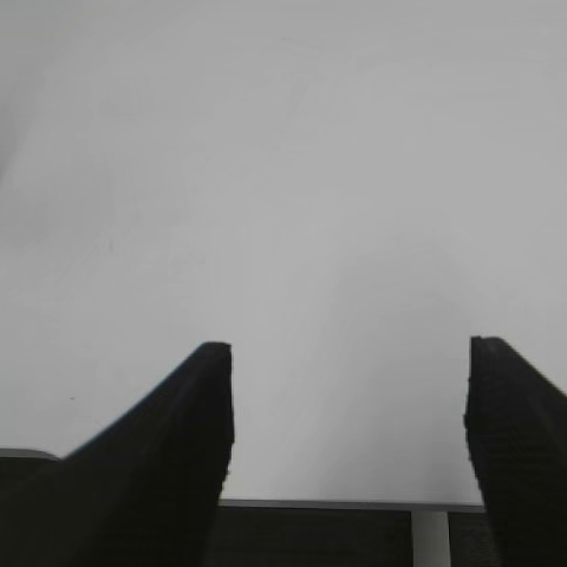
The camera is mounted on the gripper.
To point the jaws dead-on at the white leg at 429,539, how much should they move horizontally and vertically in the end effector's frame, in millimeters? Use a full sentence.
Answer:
To line the gripper up with the white leg at 429,539 in its own frame, it should move 50 mm to the right and 242 mm down.
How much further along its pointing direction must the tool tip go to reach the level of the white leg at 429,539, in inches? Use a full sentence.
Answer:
Only counting the approach direction, the white leg at 429,539 is forward of the fingertip plane by 6.5 in.
